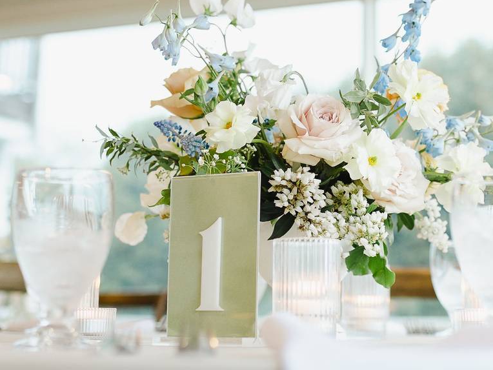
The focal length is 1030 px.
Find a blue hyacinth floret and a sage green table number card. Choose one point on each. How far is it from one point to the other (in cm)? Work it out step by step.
Blue hyacinth floret: pixel (182, 137), depth ≈ 110.8 cm
Sage green table number card: pixel (213, 254), depth ≈ 103.6 cm
Offset in the image plane ≈ 12.6 cm
Depth offset = 110.8 - 103.6 = 7.2 cm
Distance = √(offset in the image plane² + depth offset²) = √(12.6² + 7.2²) = 14.5 cm
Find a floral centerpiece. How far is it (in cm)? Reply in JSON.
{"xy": [310, 139], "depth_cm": 107.1}
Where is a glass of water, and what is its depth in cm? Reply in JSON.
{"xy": [60, 243], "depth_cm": 88.3}
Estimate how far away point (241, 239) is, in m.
1.031
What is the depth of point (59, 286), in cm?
88.1
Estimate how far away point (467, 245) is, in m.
0.883
